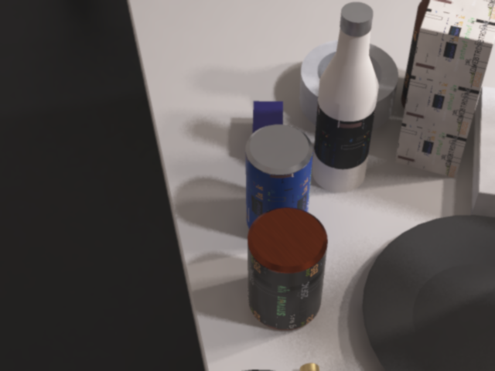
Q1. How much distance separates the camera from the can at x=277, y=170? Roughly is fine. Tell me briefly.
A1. Estimated at 83 centimetres.

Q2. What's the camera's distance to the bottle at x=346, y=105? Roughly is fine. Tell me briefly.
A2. Estimated at 86 centimetres.

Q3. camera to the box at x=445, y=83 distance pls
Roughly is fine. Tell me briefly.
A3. The depth is 88 centimetres.

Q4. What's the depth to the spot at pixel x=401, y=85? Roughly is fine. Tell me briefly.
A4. I'd estimate 107 centimetres.

